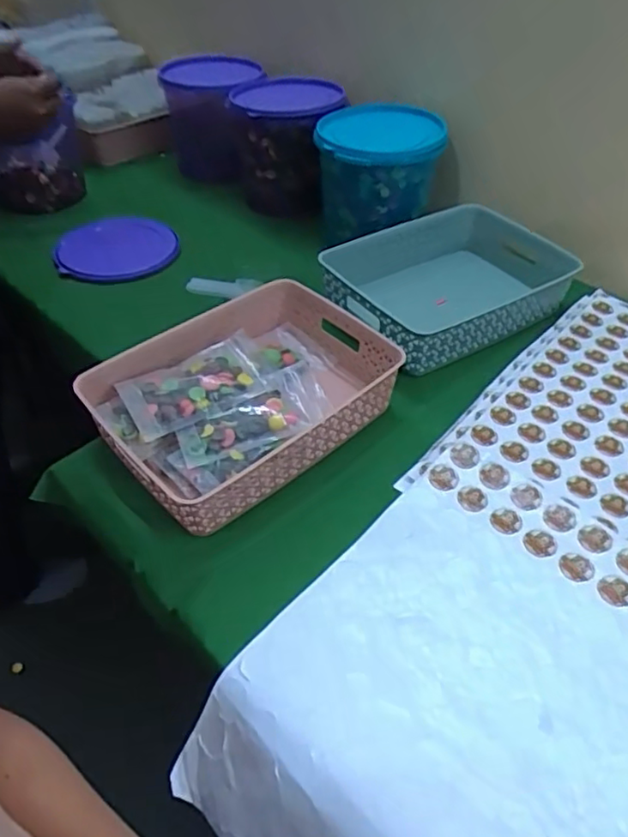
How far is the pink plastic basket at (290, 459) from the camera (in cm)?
71.7
